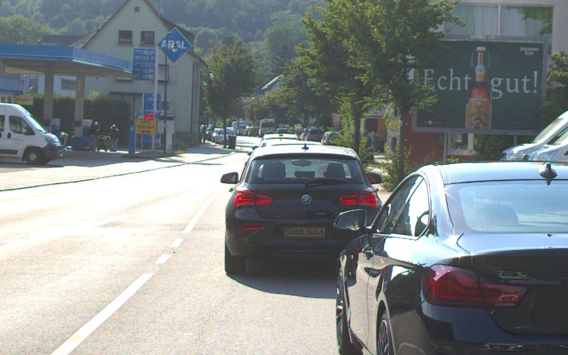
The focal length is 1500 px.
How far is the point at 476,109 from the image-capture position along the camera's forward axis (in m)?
43.4

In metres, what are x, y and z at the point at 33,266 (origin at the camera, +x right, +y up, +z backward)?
(-2.89, -1.01, -17.36)

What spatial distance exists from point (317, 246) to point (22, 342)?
4993 mm

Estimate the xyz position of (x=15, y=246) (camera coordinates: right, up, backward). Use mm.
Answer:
(-3667, -932, -20601)

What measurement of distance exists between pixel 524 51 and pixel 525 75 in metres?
0.69

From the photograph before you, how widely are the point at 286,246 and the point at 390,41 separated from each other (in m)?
25.7

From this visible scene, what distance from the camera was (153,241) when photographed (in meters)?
21.7

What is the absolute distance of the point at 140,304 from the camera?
13.5m

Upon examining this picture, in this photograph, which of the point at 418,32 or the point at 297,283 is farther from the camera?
the point at 418,32

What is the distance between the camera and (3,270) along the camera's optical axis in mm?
16946

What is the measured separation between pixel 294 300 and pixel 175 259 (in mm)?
4578

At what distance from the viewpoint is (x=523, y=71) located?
142 feet

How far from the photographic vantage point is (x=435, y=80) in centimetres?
4338

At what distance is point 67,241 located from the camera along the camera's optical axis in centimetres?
2145

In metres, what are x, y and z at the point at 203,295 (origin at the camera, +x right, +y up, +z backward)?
(-0.76, -1.11, -14.36)

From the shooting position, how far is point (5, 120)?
61434 millimetres

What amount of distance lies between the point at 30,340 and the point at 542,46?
33657mm

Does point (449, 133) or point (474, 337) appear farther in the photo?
point (449, 133)

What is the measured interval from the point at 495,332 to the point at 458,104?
37.4m

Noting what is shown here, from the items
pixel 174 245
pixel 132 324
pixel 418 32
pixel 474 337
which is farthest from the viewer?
pixel 418 32

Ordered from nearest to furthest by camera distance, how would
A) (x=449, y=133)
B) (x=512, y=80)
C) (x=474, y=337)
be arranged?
(x=474, y=337) → (x=512, y=80) → (x=449, y=133)

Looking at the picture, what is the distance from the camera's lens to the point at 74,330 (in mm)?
11657

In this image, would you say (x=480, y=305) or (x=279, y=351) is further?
(x=279, y=351)
